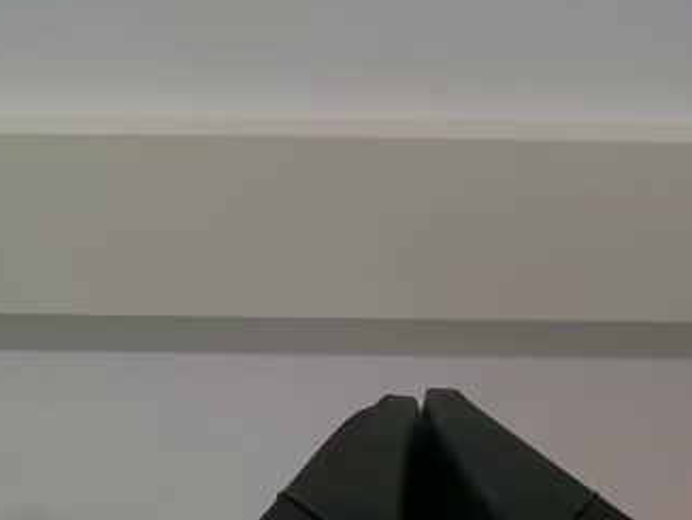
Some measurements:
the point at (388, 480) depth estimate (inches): 3.0
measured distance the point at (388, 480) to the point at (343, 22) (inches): 13.0
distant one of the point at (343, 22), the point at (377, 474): point at (343, 22)
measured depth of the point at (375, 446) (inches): 3.3
